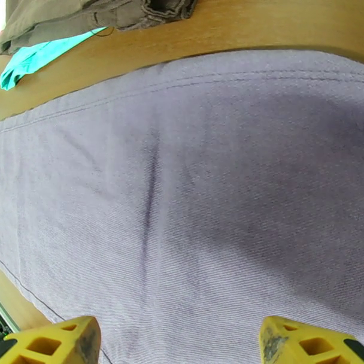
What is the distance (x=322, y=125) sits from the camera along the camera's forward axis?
0.102m

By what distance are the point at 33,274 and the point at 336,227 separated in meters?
0.294

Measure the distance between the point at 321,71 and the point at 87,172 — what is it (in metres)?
0.167

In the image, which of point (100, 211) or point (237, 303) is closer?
point (237, 303)

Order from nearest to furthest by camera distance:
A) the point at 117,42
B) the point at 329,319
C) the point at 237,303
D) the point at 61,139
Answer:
the point at 329,319 < the point at 237,303 < the point at 117,42 < the point at 61,139

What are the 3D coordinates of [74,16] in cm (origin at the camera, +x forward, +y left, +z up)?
(13.9, 7.9, 12.3)

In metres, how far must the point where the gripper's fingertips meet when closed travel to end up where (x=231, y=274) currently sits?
0.043

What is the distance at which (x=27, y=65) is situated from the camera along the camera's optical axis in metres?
0.234

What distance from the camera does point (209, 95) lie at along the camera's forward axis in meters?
0.131

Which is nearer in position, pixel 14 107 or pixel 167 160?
pixel 167 160

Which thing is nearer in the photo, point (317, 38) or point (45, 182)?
point (317, 38)

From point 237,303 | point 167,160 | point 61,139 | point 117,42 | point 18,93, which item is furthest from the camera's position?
point 18,93

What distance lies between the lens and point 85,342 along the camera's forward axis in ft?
0.229

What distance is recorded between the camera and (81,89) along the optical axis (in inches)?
7.44

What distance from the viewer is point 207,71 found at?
131 millimetres

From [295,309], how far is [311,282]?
1.6cm

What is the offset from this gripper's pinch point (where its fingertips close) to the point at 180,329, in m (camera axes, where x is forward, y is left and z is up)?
(0.052, 0.006, -0.037)

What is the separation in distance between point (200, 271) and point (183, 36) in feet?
0.464

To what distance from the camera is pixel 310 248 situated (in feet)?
0.340

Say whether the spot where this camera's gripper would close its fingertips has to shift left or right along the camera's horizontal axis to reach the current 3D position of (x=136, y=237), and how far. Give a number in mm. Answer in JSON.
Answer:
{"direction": "left", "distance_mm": 33}

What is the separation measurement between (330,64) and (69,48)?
0.223 metres

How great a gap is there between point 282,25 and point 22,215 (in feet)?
0.987

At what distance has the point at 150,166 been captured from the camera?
0.150m

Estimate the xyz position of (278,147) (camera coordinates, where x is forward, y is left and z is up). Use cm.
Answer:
(11.3, -4.6, 1.7)

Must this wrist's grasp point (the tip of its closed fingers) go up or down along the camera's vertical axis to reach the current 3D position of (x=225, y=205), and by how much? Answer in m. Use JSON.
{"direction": "up", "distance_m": 0.043}

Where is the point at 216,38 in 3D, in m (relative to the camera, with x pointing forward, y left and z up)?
(0.129, -0.019, 0.084)

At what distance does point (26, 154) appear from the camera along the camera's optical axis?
0.240 metres
